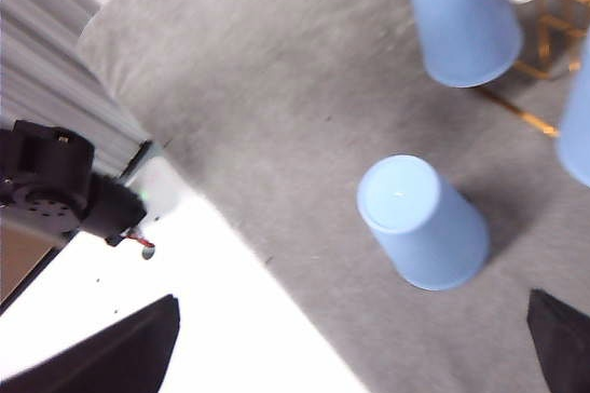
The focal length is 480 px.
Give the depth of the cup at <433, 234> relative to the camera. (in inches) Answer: 13 inches
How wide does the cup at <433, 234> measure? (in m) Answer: 0.07 meters
